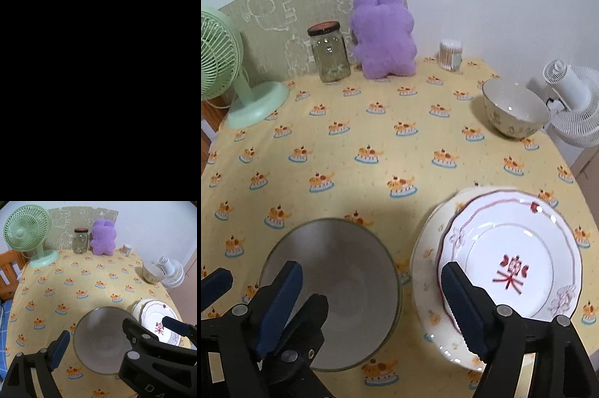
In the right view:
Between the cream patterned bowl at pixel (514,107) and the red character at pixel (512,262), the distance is 28.8 cm.
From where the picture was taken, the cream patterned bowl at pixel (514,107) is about 35.8 cm away.
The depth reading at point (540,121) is 29.3 cm.
